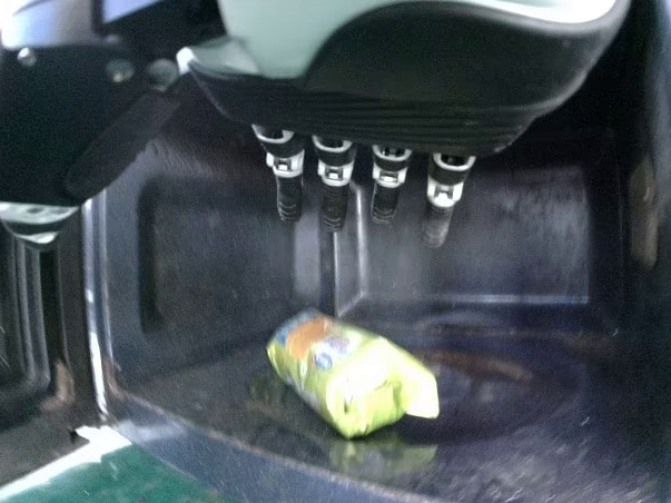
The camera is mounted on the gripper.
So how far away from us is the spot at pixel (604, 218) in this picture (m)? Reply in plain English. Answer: The camera is 0.306 metres from the spot at pixel (604, 218).
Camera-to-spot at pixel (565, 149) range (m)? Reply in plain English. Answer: The camera is 0.325 metres from the spot at pixel (565, 149).
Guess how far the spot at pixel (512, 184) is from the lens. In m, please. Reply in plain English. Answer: That's 0.355 metres.
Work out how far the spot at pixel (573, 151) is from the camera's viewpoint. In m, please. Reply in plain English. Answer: The depth is 0.321 metres.
